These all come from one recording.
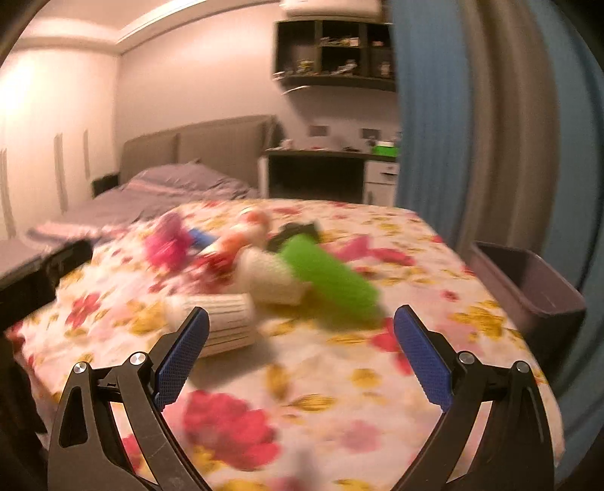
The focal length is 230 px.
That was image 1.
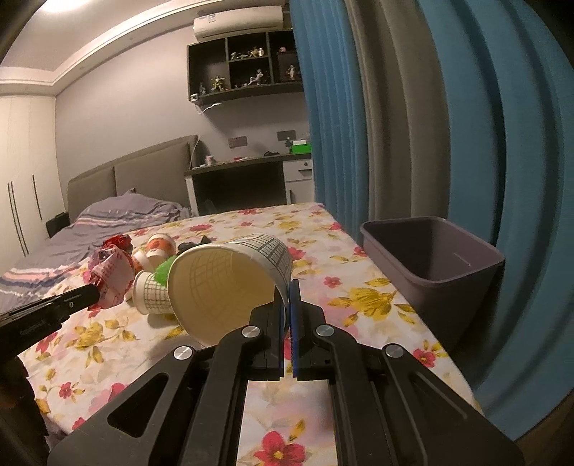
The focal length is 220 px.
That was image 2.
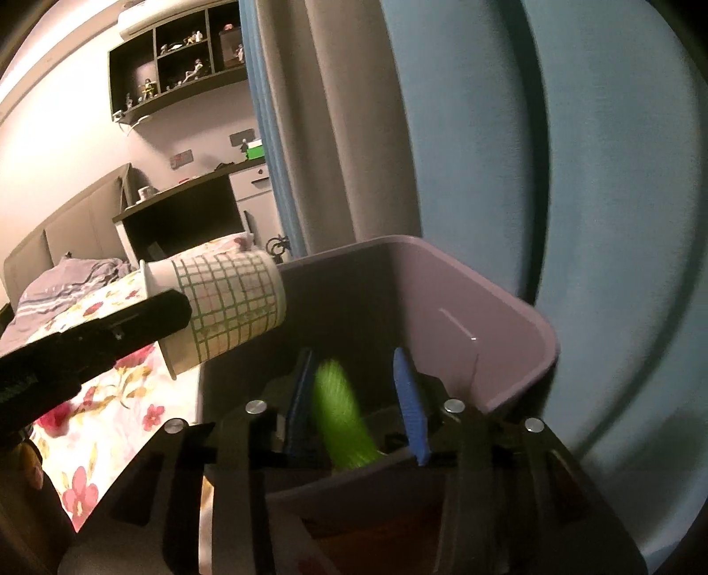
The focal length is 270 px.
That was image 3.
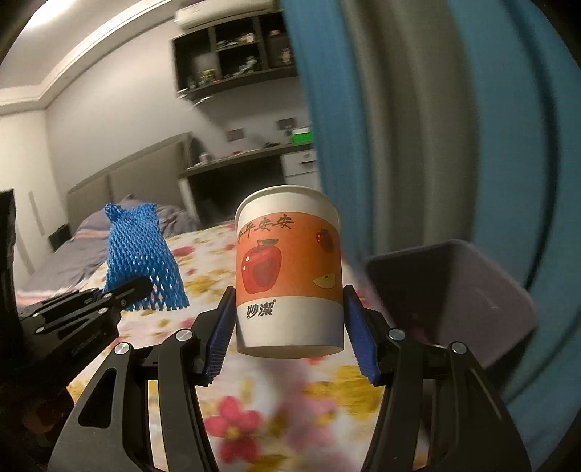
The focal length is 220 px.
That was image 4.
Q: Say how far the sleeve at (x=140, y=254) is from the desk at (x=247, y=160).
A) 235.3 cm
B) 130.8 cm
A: B) 130.8 cm
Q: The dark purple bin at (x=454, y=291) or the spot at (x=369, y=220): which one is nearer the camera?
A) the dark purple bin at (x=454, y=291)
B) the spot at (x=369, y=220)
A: A) the dark purple bin at (x=454, y=291)
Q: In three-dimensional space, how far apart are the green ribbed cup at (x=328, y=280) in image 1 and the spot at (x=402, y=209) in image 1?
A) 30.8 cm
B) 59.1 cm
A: B) 59.1 cm
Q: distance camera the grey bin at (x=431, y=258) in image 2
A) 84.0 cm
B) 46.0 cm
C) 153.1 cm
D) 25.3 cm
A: B) 46.0 cm
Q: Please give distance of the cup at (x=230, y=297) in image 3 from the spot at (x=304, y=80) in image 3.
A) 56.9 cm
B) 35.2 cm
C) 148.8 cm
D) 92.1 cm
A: B) 35.2 cm
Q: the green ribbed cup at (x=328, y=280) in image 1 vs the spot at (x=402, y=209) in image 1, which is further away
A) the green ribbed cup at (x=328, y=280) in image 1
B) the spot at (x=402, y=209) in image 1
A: B) the spot at (x=402, y=209) in image 1
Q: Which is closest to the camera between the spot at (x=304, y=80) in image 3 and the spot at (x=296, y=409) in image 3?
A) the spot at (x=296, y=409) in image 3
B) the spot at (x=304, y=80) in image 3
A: A) the spot at (x=296, y=409) in image 3
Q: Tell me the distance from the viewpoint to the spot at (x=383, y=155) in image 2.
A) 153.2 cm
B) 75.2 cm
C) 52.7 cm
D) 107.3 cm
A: C) 52.7 cm
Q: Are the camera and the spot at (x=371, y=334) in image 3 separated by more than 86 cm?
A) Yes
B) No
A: B) No
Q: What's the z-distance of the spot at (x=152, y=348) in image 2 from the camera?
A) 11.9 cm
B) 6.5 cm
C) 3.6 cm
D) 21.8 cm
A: D) 21.8 cm
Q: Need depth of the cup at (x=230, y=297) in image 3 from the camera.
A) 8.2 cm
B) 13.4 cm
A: B) 13.4 cm
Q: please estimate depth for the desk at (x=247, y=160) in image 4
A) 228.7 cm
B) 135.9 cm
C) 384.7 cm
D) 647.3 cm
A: B) 135.9 cm
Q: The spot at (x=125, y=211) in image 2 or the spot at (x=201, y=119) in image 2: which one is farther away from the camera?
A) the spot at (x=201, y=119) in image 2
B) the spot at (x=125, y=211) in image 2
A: A) the spot at (x=201, y=119) in image 2
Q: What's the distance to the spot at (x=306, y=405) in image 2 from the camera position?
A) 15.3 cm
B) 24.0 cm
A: A) 15.3 cm
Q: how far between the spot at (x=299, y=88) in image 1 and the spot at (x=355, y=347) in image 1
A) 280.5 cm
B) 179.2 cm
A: B) 179.2 cm
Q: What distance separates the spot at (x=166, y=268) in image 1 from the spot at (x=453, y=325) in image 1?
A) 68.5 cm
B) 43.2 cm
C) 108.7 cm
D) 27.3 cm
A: B) 43.2 cm
